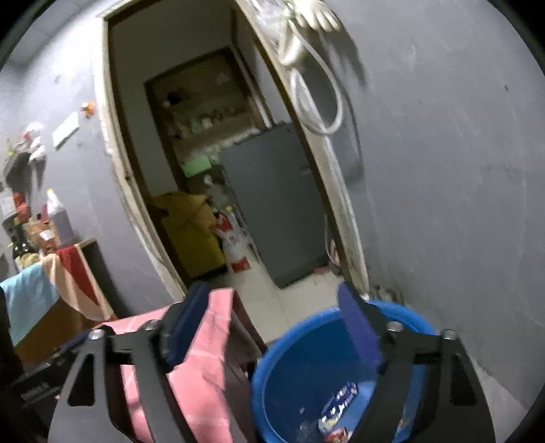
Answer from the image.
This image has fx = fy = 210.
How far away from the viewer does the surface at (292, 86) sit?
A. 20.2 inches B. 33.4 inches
A.
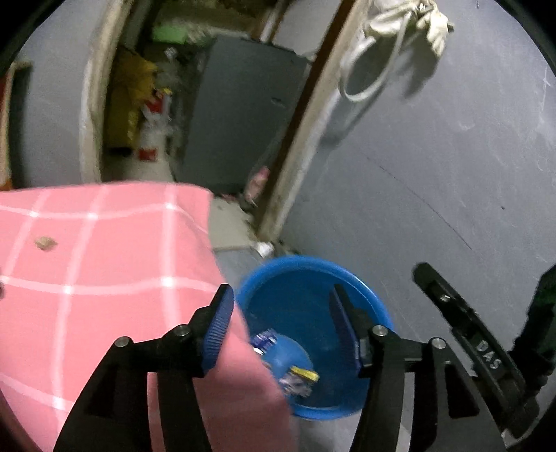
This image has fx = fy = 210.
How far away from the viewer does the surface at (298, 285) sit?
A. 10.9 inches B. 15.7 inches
B.
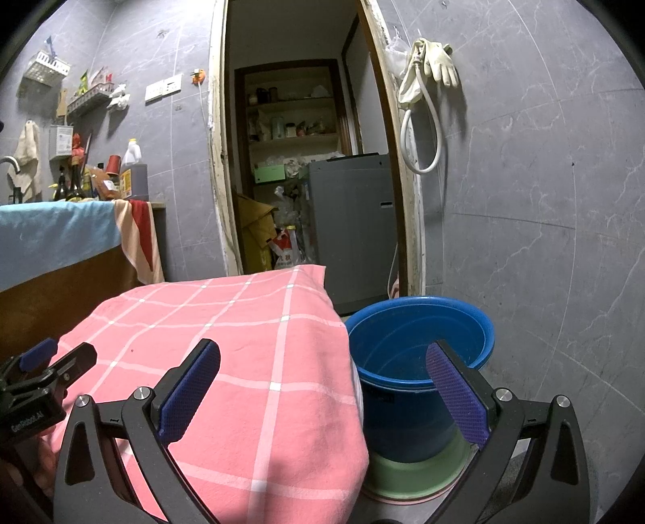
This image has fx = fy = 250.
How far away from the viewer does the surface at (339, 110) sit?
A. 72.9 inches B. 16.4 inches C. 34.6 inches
A.
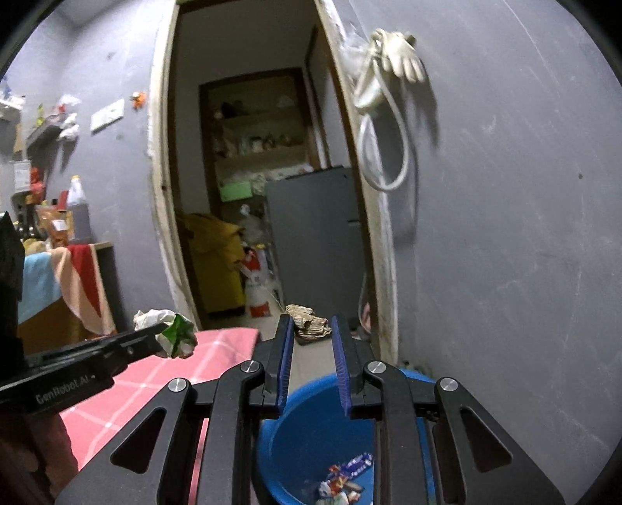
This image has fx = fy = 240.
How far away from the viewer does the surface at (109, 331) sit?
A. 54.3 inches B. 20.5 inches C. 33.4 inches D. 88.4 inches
B.
